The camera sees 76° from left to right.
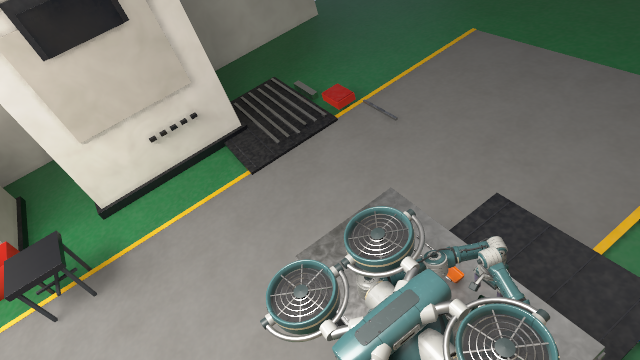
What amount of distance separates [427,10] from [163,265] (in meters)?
4.820

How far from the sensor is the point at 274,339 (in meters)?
2.859

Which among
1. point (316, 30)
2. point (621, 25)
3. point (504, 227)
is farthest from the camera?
point (316, 30)

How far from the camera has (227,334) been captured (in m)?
2.983

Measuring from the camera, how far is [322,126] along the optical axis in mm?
4413

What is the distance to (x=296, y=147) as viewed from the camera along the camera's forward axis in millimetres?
4329

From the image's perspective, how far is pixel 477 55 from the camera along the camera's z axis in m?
4.649

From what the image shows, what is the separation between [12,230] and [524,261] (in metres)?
4.953

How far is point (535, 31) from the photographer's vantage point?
471.1 centimetres

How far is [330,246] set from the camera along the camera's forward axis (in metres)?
2.238

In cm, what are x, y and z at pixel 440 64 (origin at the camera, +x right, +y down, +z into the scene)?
(139.7, -133.9, 471.6)

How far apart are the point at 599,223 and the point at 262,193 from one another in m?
2.753

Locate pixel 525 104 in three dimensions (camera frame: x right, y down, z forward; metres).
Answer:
(1.955, -0.718, 3.871)

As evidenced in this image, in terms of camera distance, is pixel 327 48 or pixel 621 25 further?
pixel 327 48

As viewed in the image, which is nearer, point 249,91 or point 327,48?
point 249,91

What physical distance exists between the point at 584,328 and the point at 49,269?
378.0 cm

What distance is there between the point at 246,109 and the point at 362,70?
1532 millimetres

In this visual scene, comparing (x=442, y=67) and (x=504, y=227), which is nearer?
(x=504, y=227)

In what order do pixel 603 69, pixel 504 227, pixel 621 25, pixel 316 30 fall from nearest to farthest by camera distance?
pixel 504 227, pixel 603 69, pixel 621 25, pixel 316 30

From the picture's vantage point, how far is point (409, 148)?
3.864 m

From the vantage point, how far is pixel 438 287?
46.25 inches

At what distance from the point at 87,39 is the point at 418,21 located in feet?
13.444

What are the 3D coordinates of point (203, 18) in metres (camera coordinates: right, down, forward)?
(-1.645, -2.280, 5.745)
